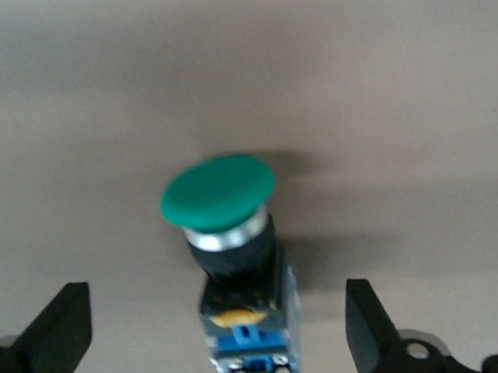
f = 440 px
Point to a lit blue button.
no lit blue button in this image
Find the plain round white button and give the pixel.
not in this picture
